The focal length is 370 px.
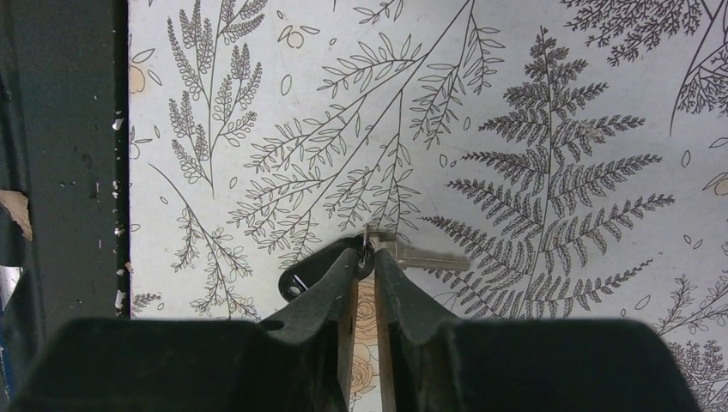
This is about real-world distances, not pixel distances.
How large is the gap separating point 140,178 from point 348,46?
0.105 metres

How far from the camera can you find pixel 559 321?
0.110 ft

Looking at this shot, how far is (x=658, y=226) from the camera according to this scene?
15.6cm

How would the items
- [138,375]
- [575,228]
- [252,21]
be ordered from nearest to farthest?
[138,375] → [252,21] → [575,228]

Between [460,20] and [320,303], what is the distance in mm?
109

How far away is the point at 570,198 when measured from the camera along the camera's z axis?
0.502ft

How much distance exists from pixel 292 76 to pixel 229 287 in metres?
0.102

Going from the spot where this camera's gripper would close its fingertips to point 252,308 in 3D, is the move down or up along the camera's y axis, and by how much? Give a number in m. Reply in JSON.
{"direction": "down", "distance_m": 0.030}

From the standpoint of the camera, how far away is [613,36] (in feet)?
0.428

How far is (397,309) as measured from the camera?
0.085 metres

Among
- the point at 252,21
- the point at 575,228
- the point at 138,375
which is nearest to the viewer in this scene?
the point at 138,375

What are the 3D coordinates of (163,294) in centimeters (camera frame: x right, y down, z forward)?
(-10.0, 4.2, 18.1)

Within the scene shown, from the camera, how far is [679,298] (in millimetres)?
167

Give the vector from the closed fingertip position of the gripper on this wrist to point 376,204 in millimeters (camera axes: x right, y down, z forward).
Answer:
(5, -21, 9)

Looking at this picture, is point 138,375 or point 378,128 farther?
point 378,128

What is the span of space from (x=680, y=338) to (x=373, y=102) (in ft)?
0.598

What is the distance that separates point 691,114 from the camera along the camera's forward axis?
0.139m

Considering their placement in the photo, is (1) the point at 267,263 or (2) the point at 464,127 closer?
(2) the point at 464,127

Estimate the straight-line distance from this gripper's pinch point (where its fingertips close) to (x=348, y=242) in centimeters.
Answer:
1.7

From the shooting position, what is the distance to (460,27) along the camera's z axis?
132 millimetres

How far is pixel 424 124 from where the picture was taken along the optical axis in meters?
0.145

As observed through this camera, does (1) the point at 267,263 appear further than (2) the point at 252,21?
Yes

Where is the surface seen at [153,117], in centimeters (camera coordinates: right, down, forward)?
(-8.7, -3.8, 14.9)

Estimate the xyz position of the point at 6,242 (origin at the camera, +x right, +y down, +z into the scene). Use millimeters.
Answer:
(-169, 15, 172)

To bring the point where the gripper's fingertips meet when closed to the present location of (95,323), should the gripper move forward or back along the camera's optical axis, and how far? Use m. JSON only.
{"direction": "back", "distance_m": 0.115}

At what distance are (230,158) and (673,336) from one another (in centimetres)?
22.0
